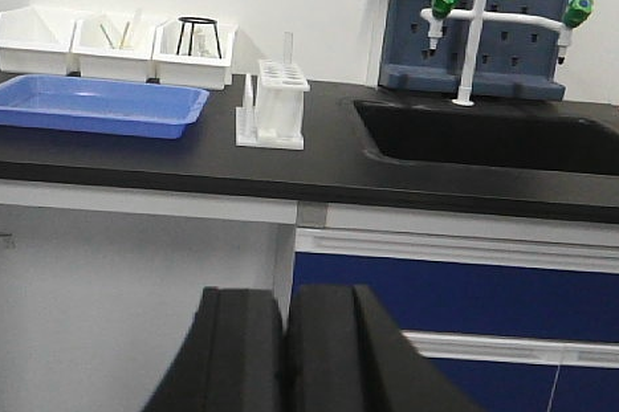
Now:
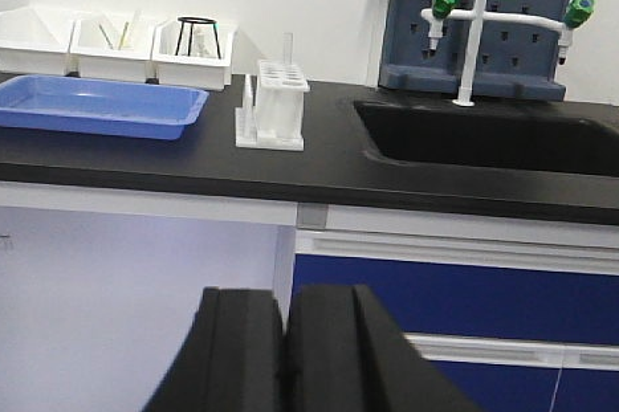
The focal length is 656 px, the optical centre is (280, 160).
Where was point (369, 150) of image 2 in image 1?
[369, 149]
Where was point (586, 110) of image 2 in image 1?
[585, 110]
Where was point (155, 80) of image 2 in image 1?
[156, 79]
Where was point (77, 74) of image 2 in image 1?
[78, 74]
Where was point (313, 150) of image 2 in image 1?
[313, 149]
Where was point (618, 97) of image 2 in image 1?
[617, 96]
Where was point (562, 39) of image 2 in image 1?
[561, 38]
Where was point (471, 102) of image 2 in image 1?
[470, 102]
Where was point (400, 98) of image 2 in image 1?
[401, 98]
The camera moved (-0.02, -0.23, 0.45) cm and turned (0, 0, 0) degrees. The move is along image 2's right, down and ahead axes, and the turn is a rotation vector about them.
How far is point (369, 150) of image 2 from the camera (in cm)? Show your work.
Match in image 1: (369, 149)
Lens distortion: small
Corrected for the turn = (369, 149) rotated by (0, 0, 0) degrees = (369, 149)
Parallax in y = 149 - 150 = -1 px, too small to triangulate
Estimated depth ≈ 99.2 cm
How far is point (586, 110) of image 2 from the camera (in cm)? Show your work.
Match in image 1: (585, 110)
Lens distortion: small
Corrected for the turn = (585, 110) rotated by (0, 0, 0) degrees = (585, 110)
Parallax in x = 585 - 586 = -1 px, too small to triangulate
Estimated depth ≈ 144.2 cm
